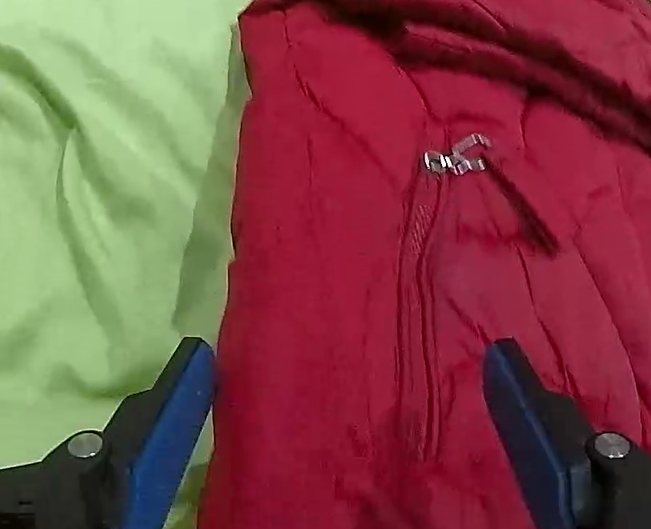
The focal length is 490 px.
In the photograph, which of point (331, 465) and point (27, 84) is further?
point (27, 84)

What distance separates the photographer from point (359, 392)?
0.136 m

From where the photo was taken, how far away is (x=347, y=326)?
0.144 metres

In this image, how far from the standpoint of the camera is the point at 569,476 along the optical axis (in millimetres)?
68

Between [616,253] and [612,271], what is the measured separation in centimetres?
1.4

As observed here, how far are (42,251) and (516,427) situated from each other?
178mm

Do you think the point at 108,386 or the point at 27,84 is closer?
the point at 108,386

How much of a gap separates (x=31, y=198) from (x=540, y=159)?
250 millimetres

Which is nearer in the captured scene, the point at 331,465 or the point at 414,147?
the point at 331,465

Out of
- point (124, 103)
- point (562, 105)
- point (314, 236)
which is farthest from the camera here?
point (562, 105)

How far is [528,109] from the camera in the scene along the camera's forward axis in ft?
0.858

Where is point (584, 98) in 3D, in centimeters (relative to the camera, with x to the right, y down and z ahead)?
(16.0, -10.1, 26.4)

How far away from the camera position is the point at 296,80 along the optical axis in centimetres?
19.9

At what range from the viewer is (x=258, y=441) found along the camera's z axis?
115mm

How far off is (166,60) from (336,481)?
20.4cm

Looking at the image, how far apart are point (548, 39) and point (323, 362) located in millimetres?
223

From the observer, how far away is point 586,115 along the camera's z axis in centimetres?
27.6

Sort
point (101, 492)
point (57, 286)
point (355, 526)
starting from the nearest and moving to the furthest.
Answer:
point (101, 492)
point (355, 526)
point (57, 286)

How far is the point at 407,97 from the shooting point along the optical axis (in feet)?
0.756

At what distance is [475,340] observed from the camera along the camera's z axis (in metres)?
0.182

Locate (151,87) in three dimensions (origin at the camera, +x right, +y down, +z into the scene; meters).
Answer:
(-0.083, -0.082, 0.214)

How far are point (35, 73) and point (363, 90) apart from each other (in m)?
0.159

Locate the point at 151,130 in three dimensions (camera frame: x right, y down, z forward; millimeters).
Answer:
(-78, -58, 206)
